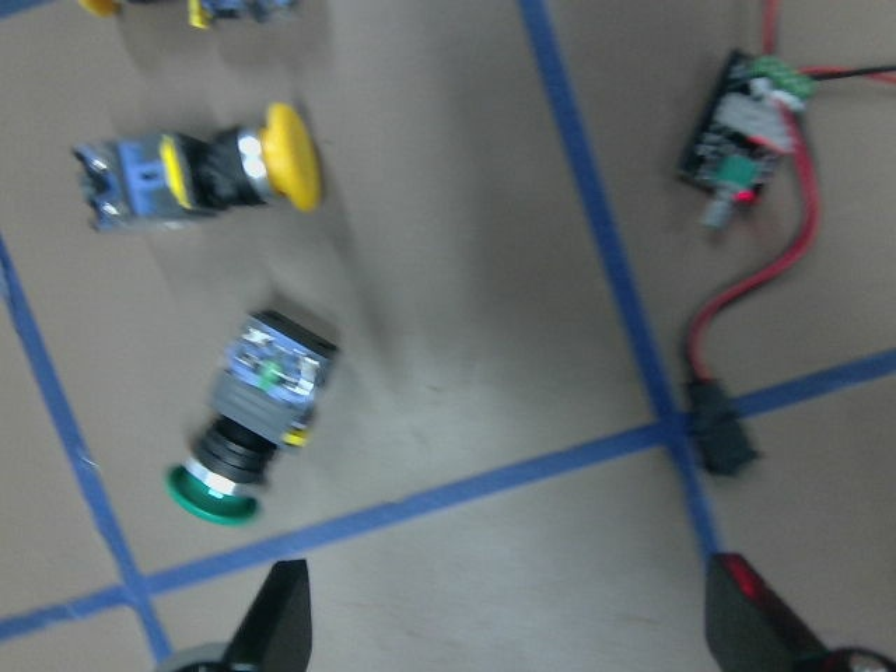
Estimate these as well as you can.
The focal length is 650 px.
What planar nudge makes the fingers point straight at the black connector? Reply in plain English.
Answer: 9.7 cm right and 0.7 cm up should do it.
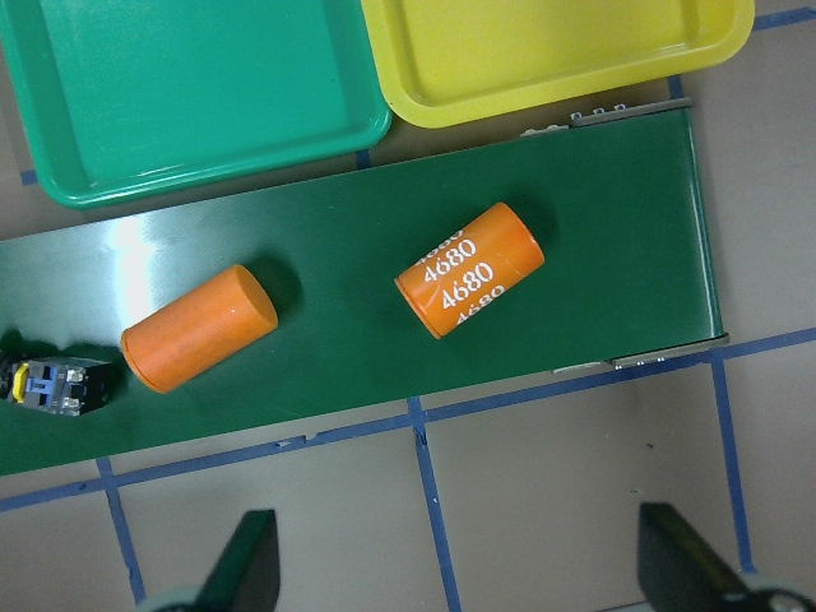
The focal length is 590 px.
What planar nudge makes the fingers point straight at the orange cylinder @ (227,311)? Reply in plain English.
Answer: 12.1 cm left and 3.3 cm up should do it.
